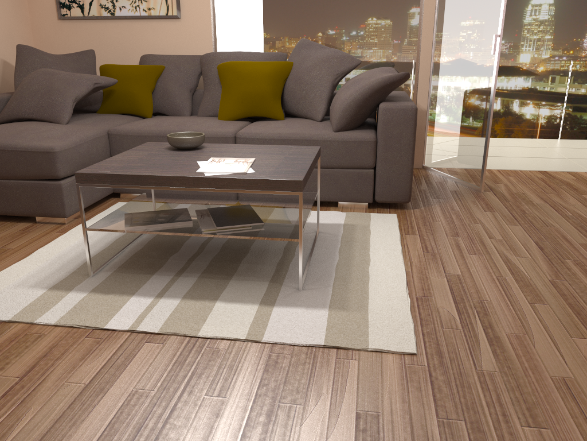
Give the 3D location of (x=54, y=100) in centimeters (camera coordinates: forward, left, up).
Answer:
(388, 182, 91)

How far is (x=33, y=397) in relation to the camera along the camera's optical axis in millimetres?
1729

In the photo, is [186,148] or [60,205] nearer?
[186,148]

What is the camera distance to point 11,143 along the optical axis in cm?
330

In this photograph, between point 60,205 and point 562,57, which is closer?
point 60,205

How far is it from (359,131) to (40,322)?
7.95 ft

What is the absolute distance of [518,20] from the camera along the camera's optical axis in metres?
7.90

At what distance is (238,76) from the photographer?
4.15 m

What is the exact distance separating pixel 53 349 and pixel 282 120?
2.67 meters

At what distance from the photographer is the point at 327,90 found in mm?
3966

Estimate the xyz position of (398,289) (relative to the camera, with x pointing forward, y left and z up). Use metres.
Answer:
(2.49, -0.51, -0.34)

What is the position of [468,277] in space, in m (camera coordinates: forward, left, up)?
(2.63, -0.91, -0.30)

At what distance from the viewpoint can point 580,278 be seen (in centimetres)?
262

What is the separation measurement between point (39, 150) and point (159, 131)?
0.85 meters

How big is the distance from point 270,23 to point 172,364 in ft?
12.5

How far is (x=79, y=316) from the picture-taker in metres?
2.24

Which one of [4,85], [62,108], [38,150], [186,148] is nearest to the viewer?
[186,148]

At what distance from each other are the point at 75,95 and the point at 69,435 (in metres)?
3.03

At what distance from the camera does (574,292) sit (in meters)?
2.47

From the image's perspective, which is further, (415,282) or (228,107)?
(228,107)

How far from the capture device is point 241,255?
2.90 m

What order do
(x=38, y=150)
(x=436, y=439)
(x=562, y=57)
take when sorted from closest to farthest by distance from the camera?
(x=436, y=439), (x=38, y=150), (x=562, y=57)

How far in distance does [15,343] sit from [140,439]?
843mm
